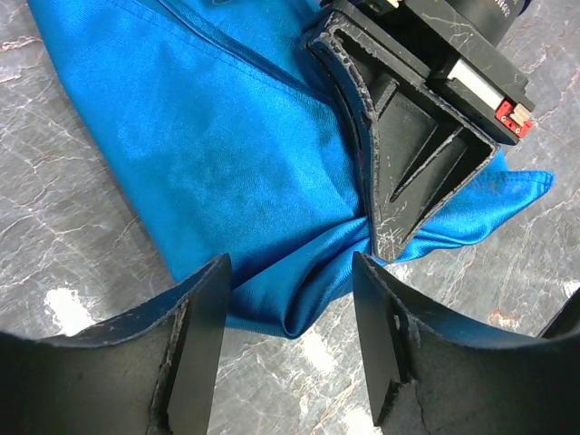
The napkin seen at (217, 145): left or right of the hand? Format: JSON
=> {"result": "left"}
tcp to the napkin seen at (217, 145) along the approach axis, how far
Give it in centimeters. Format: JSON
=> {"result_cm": 5.7}
